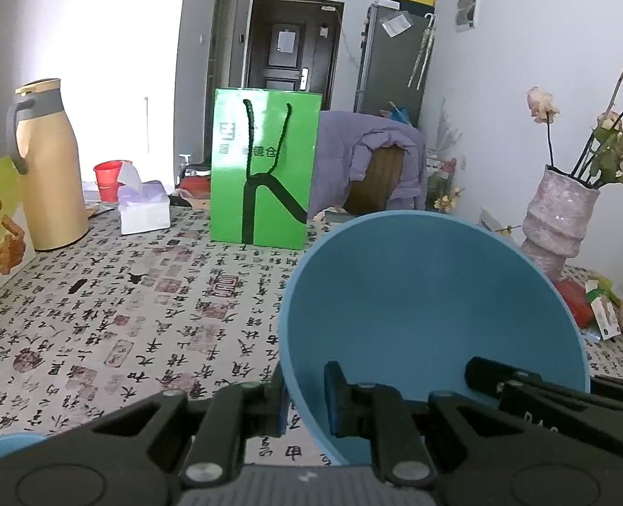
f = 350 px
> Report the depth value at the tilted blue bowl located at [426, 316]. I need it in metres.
0.210 metres
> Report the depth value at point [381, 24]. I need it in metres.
2.684 metres
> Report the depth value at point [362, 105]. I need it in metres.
3.080 metres
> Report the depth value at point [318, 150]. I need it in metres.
1.276 metres
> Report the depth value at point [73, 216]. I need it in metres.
0.591 metres
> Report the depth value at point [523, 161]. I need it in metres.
1.349 metres
